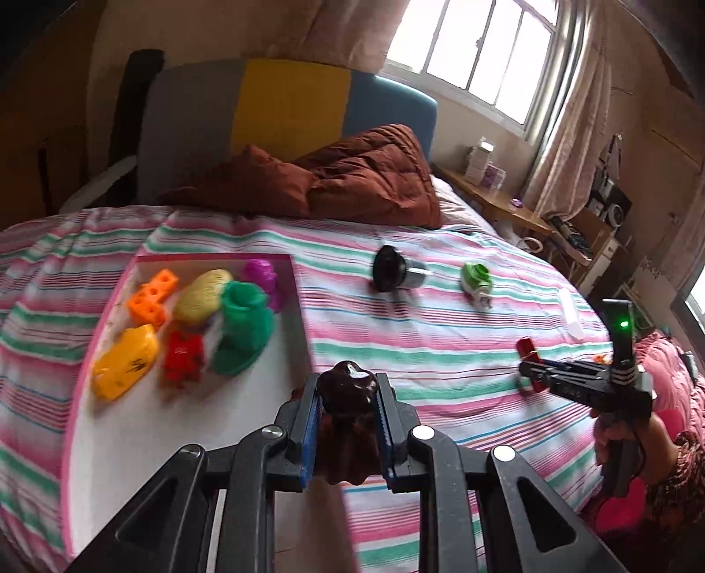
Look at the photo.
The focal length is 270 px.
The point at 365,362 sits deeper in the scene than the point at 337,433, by 14 cm.
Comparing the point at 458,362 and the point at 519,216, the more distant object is the point at 519,216.
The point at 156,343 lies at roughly 18 cm from the camera.
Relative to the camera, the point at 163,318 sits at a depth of 21 cm.
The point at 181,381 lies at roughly 18 cm from the camera.
